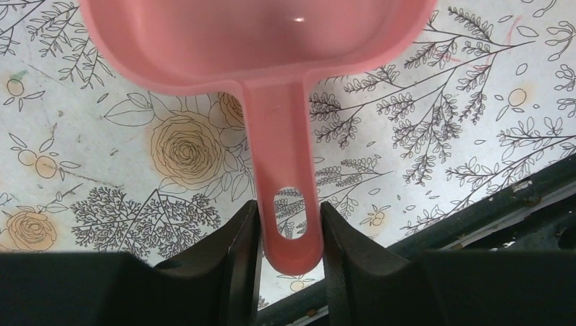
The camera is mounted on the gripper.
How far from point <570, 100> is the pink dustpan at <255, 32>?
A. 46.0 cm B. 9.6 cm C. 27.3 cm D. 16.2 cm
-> D
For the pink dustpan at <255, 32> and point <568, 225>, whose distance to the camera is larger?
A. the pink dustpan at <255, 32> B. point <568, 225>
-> B
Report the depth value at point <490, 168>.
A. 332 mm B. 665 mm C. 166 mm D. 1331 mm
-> C
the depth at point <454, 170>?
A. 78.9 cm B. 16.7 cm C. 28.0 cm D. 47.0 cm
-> B
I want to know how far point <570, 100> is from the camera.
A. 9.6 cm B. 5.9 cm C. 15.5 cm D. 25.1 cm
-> C
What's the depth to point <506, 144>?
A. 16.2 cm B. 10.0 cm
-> A
